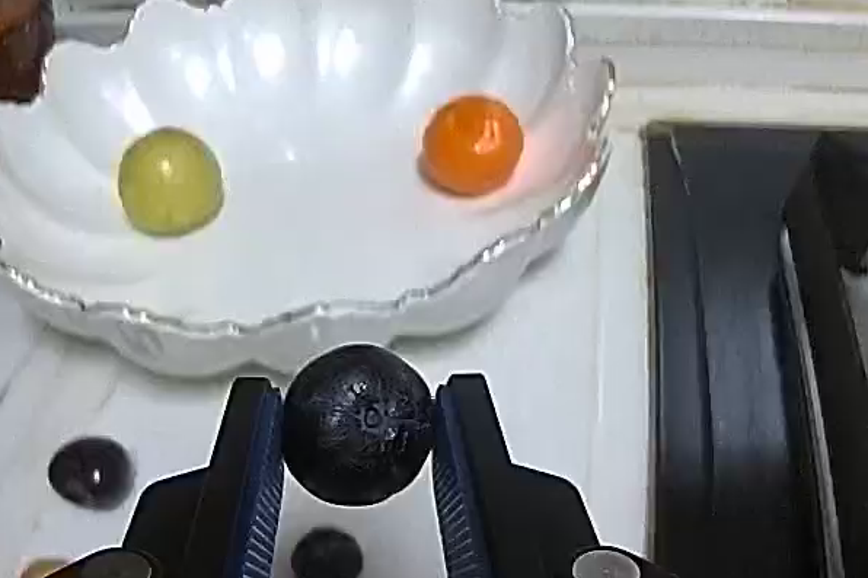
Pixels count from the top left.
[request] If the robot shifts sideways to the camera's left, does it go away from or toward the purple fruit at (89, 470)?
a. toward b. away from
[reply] a.
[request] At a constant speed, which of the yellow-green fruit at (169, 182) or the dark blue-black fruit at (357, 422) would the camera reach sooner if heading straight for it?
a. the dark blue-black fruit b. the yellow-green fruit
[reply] a.
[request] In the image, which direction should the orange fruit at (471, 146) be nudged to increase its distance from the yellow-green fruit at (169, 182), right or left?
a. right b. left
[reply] a.
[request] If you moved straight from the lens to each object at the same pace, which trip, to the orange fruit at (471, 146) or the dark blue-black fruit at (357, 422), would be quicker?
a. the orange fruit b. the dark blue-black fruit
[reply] b.
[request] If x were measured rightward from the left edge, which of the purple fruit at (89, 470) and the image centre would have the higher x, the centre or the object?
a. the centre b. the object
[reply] a.
